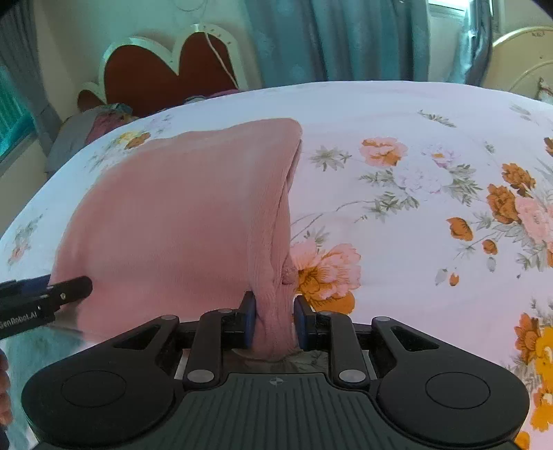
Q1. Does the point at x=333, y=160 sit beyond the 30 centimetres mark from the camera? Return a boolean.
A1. false

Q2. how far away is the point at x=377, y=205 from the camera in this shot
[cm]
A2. Close to 19.5 centimetres.

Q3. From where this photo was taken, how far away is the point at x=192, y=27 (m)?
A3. The point at x=192, y=27 sits about 0.945 metres away.

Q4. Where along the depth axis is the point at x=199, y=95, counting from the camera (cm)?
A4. The camera is 121.7 centimetres from the point at x=199, y=95.

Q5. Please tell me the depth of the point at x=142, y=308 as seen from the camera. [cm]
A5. Somewhere near 15.1 centimetres.

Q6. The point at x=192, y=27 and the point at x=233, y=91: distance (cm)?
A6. About 44.8 centimetres apart.

